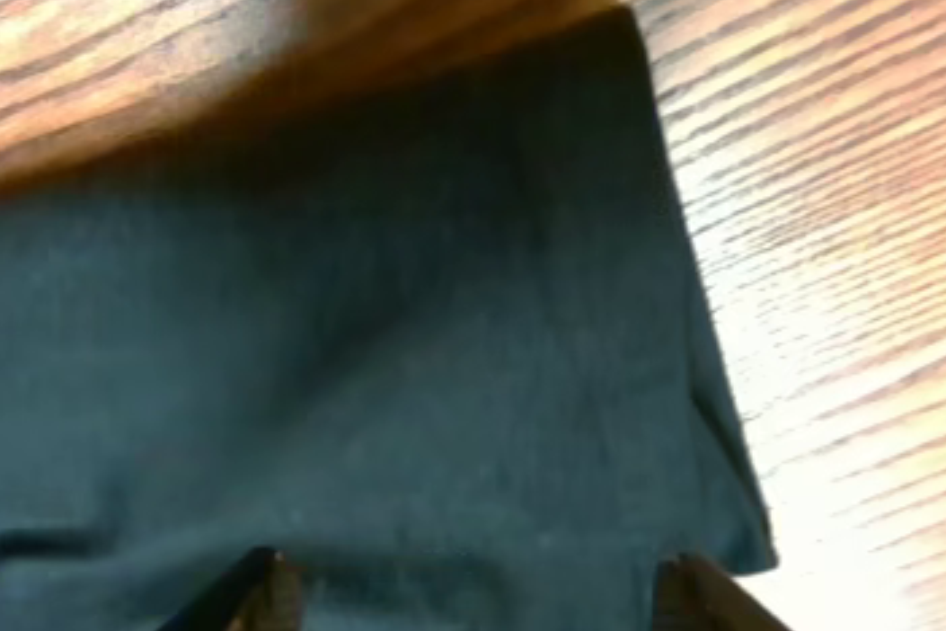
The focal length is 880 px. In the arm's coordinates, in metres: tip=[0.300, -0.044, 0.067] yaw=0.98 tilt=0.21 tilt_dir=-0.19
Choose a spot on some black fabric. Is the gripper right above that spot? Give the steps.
Black fabric: at (338, 349)
Going straight down, the gripper lands at: (440, 244)
Error right in the image ~ -0.019 m
Error up in the image ~ -0.020 m
Image right, in the arm's axes = (cos(yaw), sin(yaw)) = (cos(0.98), sin(0.98)) = (0.557, 0.830)
Image up, in the arm's axes = (-sin(yaw), cos(yaw)) = (-0.830, 0.557)
Move = error right * image right + error up * image up = -0.019 * (0.557, 0.830) + (-0.020) * (-0.830, 0.557) = (0.006, -0.027) m
Target = tip + move = (0.300, -0.044) + (0.006, -0.027) = (0.306, -0.071) m
Length of the move = sqrt(0.006**2 + (-0.027)**2) = 0.028 m
Lined up (within 0.02 m)? 0.028 >= 0.02, so no
